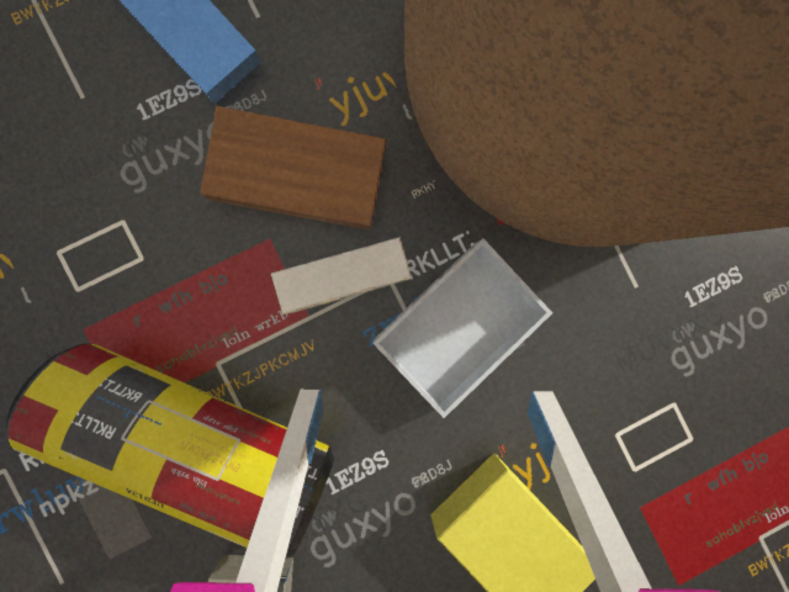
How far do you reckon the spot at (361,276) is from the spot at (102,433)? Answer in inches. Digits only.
5.0
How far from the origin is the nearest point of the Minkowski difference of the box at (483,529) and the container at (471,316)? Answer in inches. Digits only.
1.5
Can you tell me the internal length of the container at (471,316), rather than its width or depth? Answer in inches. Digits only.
2.9
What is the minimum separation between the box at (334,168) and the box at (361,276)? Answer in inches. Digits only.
0.4
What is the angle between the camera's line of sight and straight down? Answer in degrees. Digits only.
3
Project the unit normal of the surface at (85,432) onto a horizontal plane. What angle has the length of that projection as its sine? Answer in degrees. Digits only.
6
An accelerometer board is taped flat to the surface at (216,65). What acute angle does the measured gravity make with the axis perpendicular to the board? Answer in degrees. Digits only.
0
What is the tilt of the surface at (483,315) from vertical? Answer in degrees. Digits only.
90
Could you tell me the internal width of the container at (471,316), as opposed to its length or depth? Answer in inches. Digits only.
1.9
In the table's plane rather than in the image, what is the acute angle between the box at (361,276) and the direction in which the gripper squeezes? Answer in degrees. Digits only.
16
